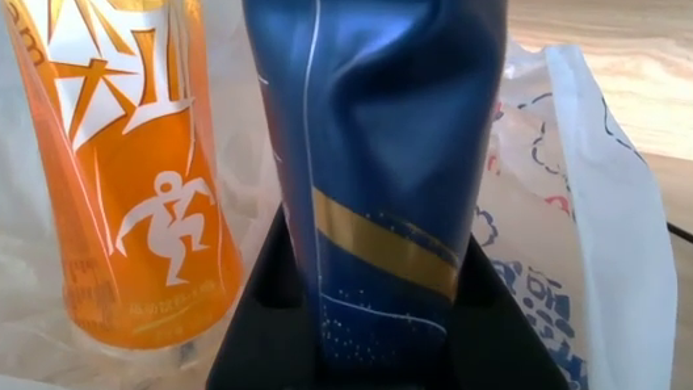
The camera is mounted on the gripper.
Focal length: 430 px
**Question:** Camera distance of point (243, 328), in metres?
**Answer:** 0.074 metres.

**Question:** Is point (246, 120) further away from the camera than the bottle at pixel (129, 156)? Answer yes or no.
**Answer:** Yes.

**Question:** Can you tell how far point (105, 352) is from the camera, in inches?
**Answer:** 5.7 inches.

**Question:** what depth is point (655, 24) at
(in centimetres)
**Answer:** 36.5 centimetres.

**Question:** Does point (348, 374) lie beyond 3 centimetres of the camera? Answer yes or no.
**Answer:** Yes.

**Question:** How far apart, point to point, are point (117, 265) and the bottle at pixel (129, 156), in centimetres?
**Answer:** 3.6 centimetres.

